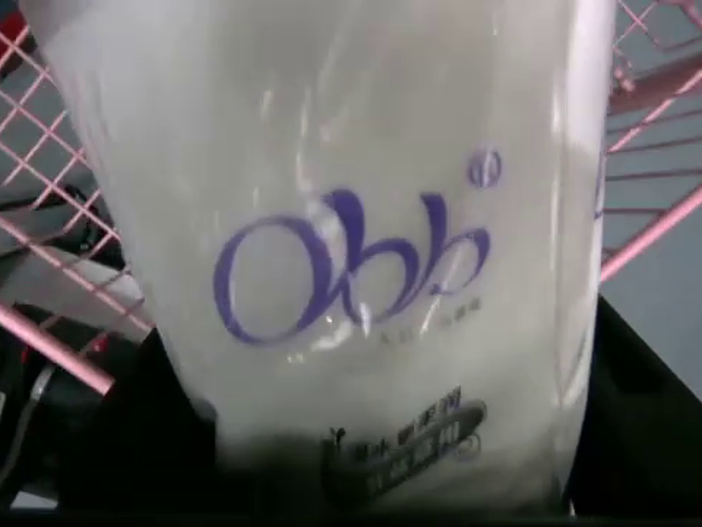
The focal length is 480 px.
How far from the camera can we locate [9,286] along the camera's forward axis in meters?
0.664

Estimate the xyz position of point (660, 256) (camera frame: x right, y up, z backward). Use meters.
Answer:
(0.645, 0.014, -1.016)

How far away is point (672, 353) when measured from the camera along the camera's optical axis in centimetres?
108.0

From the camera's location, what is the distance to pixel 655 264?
101.7cm

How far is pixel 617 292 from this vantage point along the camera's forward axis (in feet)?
3.339

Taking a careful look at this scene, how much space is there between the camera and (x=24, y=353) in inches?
28.22

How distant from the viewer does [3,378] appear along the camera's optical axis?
72.8 centimetres

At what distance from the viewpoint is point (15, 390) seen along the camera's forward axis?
73.4 cm

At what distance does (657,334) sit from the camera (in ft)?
3.473
